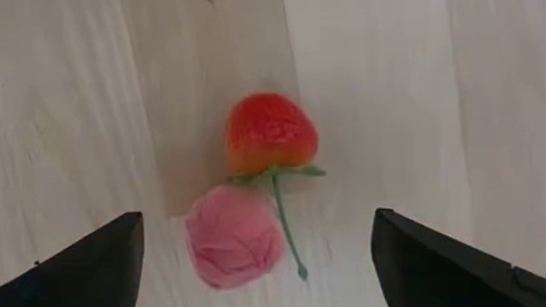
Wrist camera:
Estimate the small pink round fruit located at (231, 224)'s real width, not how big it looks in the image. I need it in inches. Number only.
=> 1.0
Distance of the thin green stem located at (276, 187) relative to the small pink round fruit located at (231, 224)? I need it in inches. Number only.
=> 0.8
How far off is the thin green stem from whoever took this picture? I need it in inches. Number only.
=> 5.3
